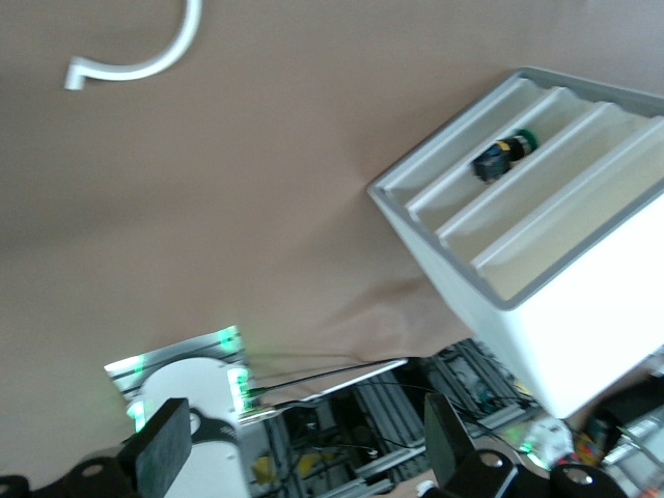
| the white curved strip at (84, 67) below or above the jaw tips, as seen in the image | Above |
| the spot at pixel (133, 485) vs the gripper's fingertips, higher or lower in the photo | Lower |
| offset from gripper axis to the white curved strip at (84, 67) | Left by 22.3 cm / up by 21.6 cm |
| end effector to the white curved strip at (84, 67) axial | 22.5 cm |
